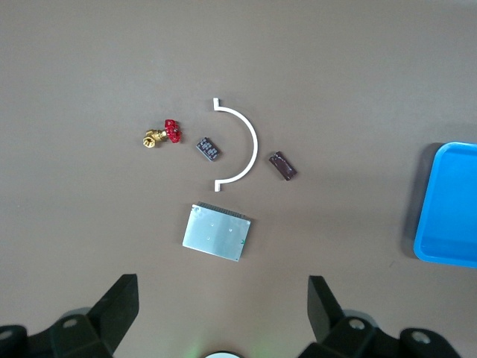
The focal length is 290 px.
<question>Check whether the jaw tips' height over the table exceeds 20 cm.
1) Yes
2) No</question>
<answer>1</answer>
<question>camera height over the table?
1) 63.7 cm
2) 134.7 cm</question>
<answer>1</answer>
